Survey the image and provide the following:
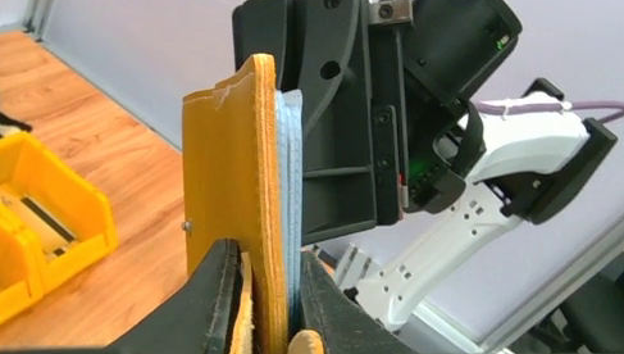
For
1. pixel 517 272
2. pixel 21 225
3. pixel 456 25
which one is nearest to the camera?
pixel 456 25

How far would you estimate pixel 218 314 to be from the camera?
9.4cm

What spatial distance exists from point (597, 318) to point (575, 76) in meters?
1.826

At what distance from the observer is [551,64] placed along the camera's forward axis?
0.783 m

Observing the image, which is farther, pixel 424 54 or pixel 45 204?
pixel 45 204

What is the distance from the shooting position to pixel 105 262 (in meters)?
0.679

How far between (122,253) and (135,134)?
10.76 inches

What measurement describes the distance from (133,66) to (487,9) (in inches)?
32.98

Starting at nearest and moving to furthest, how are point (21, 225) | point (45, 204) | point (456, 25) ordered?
point (456, 25) → point (21, 225) → point (45, 204)

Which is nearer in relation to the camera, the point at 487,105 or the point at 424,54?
the point at 424,54

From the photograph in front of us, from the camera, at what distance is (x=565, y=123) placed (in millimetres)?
489

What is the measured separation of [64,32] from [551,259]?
37.20 inches

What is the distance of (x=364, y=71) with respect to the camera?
0.225 metres

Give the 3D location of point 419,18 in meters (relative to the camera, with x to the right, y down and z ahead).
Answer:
(0.056, -0.083, 0.295)

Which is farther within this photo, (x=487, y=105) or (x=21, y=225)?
(x=21, y=225)

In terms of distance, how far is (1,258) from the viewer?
0.554 meters

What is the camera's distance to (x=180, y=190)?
862mm

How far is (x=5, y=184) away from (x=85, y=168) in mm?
126

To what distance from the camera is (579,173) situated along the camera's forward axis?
525mm

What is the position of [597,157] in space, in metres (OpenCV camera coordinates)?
(0.259, -0.018, 0.519)

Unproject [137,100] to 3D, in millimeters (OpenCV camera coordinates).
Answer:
(-330, -144, 1028)

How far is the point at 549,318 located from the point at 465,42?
272.4cm

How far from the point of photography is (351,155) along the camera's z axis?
0.739 ft
